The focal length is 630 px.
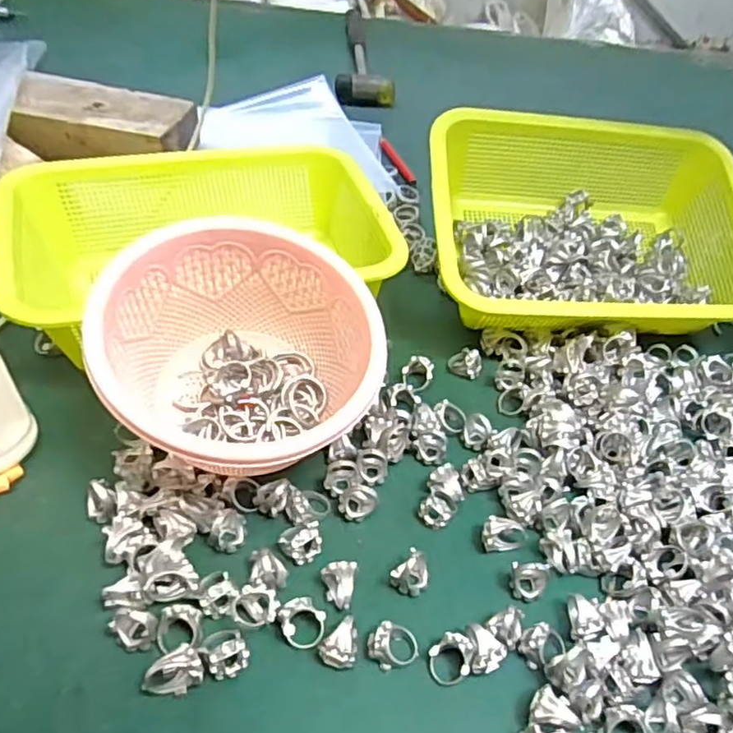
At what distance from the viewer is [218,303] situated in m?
0.423

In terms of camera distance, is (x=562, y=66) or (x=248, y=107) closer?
(x=248, y=107)

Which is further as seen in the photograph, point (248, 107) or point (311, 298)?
point (248, 107)

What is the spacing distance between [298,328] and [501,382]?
0.158 meters

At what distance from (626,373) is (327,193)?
310 mm

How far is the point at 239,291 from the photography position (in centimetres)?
42.0

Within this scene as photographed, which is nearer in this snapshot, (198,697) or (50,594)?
(198,697)

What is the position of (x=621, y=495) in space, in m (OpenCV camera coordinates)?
(0.167, 0.084, 0.385)

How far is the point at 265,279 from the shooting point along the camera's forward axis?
0.413m

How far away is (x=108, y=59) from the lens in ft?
2.996

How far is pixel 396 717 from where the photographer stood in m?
0.299

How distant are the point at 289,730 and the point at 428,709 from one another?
0.231ft

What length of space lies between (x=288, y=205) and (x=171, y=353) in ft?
0.817

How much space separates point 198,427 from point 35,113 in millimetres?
425

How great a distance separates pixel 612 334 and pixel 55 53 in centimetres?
79.1

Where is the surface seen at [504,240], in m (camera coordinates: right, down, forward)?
(0.118, -0.104, 0.537)

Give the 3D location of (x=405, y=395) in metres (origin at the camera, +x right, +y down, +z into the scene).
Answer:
(0.030, 0.022, 0.455)

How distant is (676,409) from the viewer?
17.17 inches

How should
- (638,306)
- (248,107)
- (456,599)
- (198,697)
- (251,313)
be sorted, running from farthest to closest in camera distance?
(248,107) > (638,306) > (251,313) > (456,599) > (198,697)

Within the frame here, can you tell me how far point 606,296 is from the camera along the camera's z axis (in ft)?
1.572

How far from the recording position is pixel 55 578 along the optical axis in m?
0.355

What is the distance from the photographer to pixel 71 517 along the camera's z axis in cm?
38.4

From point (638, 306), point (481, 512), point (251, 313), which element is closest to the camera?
point (481, 512)
